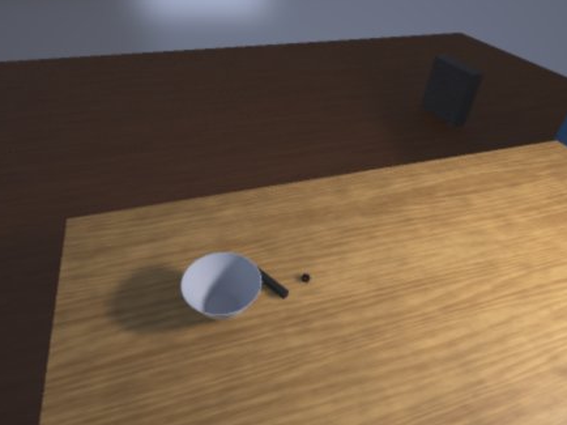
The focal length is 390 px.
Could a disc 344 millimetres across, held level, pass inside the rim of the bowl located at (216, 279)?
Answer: Nope
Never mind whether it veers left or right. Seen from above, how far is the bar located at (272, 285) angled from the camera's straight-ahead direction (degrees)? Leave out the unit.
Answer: 50
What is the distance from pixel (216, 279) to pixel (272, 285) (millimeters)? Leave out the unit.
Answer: 126
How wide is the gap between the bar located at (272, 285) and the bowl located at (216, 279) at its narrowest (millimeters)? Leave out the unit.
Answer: 54
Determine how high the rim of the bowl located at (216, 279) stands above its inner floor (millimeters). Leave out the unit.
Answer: 82
